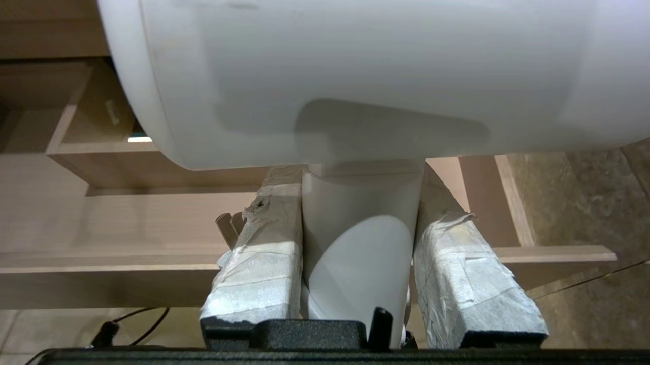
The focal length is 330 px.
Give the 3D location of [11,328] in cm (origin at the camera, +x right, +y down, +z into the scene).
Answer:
(-53.9, 24.9, 55.2)

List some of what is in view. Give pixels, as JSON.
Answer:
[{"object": "white hair dryer", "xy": [355, 76]}]

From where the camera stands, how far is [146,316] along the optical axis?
579 mm

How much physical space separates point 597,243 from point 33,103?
0.851 metres

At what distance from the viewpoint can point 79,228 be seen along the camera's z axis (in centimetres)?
48.1

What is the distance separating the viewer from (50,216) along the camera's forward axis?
19.32 inches

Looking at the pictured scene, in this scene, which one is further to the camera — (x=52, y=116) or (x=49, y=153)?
(x=52, y=116)

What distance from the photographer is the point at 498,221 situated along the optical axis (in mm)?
468

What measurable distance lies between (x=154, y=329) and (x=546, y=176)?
65.8cm

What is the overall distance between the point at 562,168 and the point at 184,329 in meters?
0.629

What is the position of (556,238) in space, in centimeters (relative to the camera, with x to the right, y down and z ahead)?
(27.8, 6.9, 40.1)

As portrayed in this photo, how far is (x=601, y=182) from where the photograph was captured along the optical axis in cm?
34.0

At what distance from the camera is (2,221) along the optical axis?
48.7cm

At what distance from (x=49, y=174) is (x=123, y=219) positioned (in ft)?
0.528

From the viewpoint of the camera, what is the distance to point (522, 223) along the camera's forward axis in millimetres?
437

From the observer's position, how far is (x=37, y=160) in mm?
531
